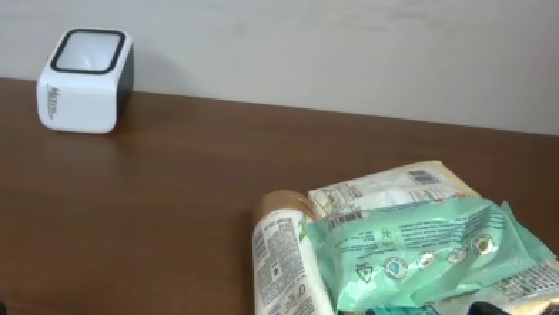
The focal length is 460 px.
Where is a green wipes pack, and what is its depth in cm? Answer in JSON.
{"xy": [414, 254], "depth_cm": 25.9}
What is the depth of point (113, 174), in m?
0.464
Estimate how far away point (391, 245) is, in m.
0.264
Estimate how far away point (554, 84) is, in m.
0.573
